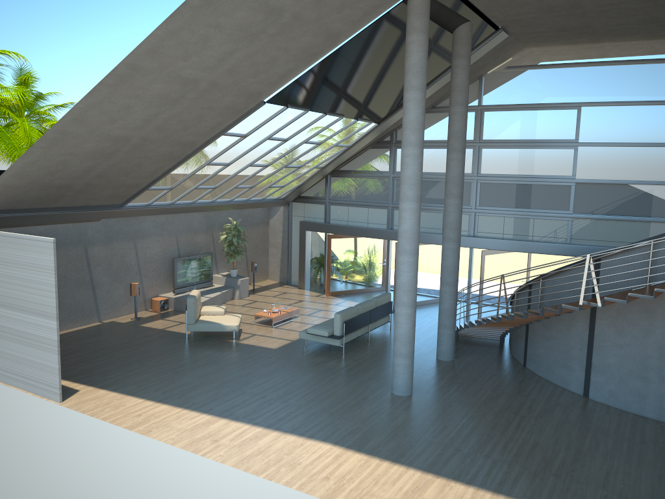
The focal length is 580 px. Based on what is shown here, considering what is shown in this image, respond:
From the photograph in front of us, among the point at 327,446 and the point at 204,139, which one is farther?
the point at 204,139

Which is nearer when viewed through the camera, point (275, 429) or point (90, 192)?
point (275, 429)

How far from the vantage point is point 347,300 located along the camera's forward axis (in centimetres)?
1777

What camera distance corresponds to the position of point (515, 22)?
12038mm

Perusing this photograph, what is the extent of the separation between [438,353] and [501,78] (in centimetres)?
747

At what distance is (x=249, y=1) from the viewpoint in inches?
308

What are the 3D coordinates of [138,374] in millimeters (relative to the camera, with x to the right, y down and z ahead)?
(-3708, 2391, 11016)

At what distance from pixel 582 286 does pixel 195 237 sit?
1163 cm

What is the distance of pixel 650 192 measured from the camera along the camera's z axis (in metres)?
13.8

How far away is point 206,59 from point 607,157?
10.1 meters

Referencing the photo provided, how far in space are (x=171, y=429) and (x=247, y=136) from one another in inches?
249

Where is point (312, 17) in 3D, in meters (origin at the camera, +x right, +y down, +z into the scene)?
(-0.32, -3.58, 8.90)

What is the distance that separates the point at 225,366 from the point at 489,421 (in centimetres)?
524

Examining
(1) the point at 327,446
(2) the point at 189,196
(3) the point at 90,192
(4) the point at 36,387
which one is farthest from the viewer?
(2) the point at 189,196

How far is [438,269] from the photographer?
17.6m

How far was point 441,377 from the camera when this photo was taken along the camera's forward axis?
36.9 ft

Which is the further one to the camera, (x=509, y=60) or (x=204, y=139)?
(x=509, y=60)

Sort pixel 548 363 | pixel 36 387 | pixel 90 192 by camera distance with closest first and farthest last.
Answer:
pixel 36 387, pixel 548 363, pixel 90 192

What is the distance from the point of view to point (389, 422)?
9184 mm

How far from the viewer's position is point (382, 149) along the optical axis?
1707cm

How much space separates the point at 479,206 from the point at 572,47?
451cm

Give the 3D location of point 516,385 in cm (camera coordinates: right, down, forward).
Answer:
(350, 258, 1094)

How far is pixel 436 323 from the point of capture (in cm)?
1535
